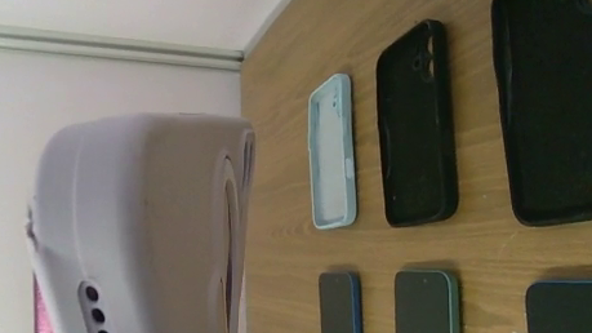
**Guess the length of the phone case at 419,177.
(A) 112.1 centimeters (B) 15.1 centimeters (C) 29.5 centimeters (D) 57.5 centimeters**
B

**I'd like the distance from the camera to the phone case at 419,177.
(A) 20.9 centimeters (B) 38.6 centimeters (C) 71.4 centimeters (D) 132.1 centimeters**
B

